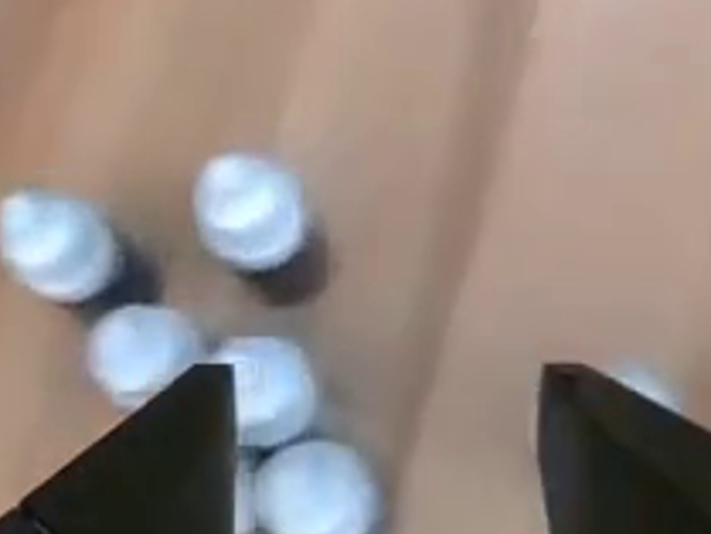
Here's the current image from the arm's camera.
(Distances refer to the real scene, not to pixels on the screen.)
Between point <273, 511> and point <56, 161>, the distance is 4 inches.
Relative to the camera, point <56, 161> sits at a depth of 9 inches.
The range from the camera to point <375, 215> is 9 inches.
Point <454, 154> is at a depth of 9 inches.
